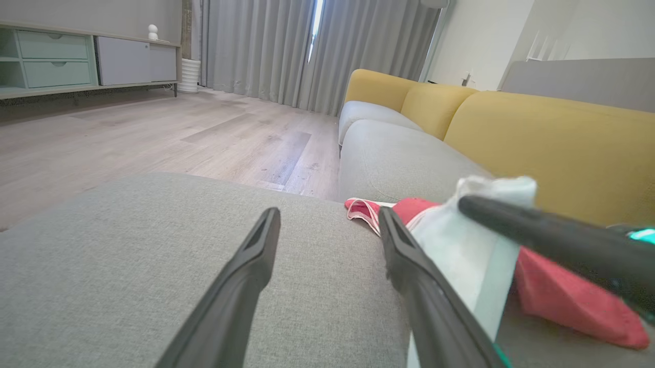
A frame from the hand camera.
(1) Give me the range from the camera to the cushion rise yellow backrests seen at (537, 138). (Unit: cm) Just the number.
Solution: 85.6
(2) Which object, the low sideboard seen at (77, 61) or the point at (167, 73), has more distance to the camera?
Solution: point at (167, 73)
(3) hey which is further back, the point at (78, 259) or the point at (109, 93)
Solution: point at (109, 93)
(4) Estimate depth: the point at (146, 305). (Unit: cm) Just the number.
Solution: 18.6
